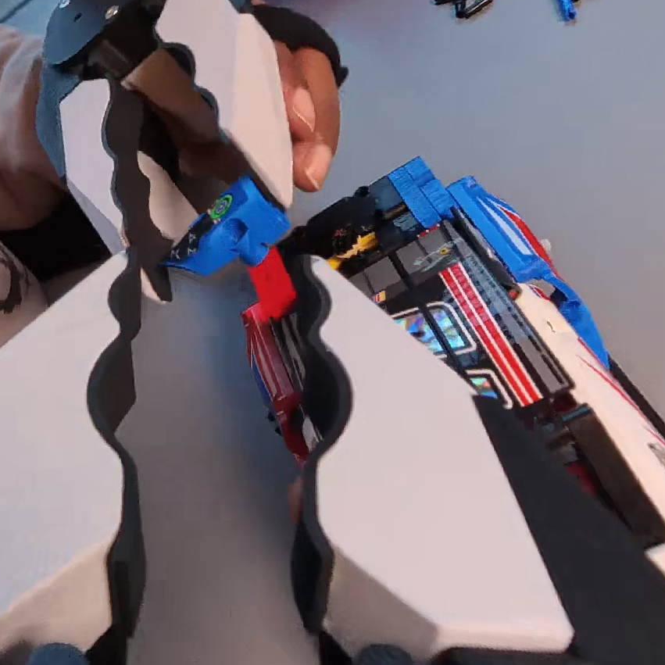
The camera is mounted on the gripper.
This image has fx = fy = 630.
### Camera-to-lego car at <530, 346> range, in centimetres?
19.2cm

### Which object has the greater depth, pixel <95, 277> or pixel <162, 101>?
pixel <162, 101>

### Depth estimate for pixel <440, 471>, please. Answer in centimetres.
8.4cm

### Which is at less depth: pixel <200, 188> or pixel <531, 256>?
pixel <531, 256>

